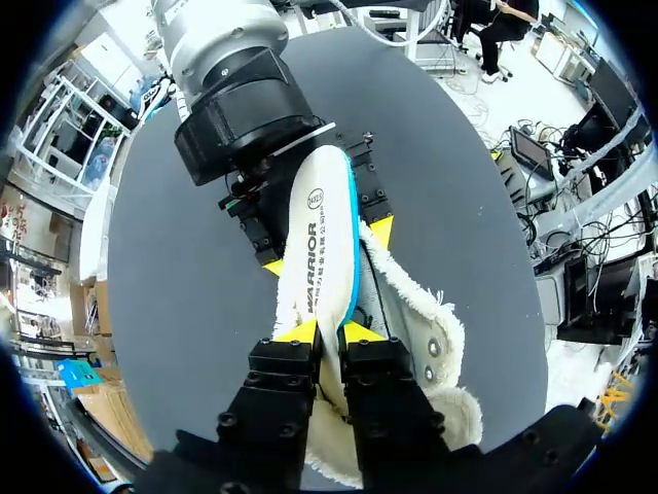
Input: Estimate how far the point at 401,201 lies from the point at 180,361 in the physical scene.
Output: 0.332 m.
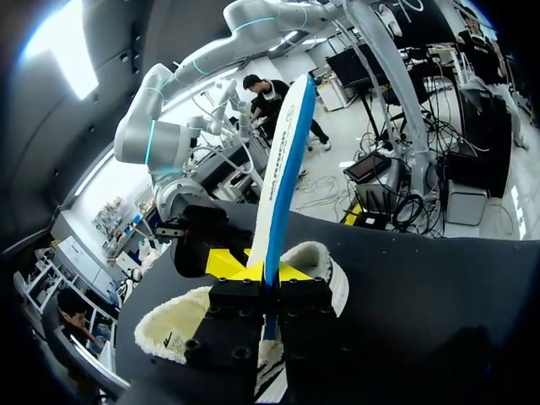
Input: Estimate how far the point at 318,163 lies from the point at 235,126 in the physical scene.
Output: 1.066 m.
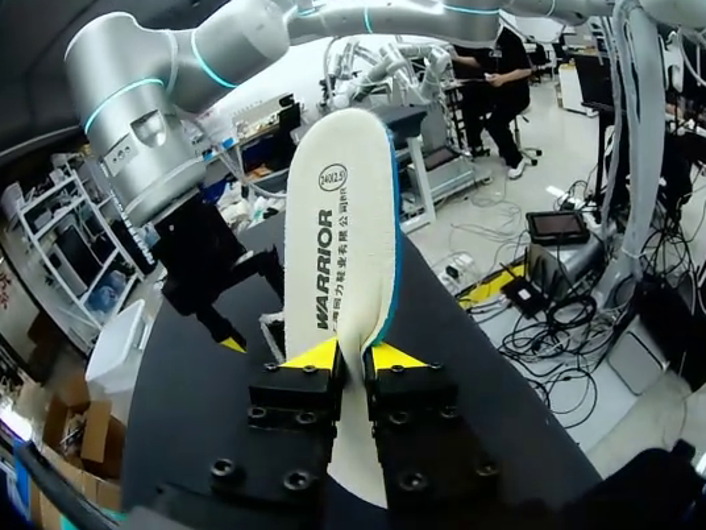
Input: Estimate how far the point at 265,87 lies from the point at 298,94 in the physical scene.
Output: 0.589 m.
